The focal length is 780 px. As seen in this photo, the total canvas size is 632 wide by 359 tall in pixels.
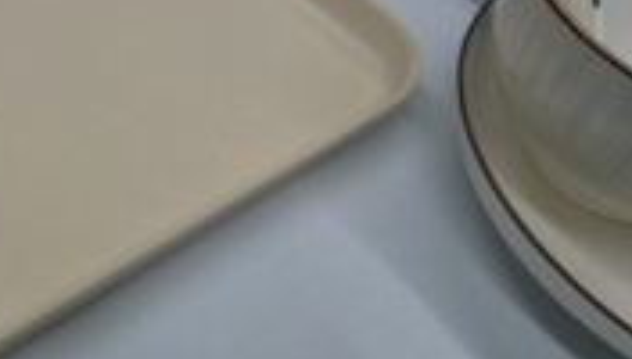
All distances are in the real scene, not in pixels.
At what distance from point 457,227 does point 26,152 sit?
0.436 ft

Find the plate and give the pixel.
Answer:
(579, 260)

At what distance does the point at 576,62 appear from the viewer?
20.7 cm

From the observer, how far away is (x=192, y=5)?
28.3 cm

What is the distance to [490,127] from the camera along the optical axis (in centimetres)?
24.8

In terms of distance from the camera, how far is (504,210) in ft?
0.721

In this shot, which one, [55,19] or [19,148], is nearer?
[19,148]

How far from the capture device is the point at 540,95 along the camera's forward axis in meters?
0.221

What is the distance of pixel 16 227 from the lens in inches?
8.05

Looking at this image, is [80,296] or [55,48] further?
[55,48]

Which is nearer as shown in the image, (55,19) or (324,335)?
(324,335)

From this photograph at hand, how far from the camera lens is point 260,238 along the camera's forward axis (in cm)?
22.8

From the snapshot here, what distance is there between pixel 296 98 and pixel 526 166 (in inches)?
2.93

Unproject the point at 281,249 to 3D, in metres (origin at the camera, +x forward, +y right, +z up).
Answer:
(0.227, -0.010, -0.020)

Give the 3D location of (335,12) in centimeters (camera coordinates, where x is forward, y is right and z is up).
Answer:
(29.6, 0.6, 5.9)

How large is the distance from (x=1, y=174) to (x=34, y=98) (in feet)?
0.103

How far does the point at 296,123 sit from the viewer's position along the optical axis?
0.257 meters

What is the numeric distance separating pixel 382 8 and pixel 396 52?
18 millimetres
